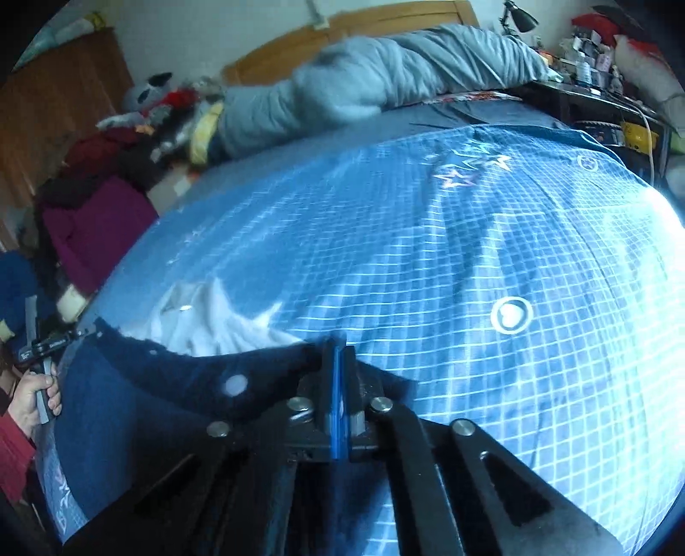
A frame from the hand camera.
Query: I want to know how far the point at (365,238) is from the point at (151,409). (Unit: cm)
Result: Approx. 32.0 centimetres.
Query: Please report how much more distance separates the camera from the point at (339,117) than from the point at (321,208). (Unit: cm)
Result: Approx. 33.4 centimetres.
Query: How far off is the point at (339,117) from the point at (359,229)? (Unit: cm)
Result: Approx. 62.2 centimetres.
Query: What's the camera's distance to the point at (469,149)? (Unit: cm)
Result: Approx. 40.1 centimetres.
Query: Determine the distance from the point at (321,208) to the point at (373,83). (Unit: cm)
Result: Approx. 61.0 centimetres.
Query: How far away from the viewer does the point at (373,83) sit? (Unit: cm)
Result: Approx. 66.0 centimetres.
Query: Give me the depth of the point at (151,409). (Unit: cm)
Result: Approx. 21.0 centimetres.
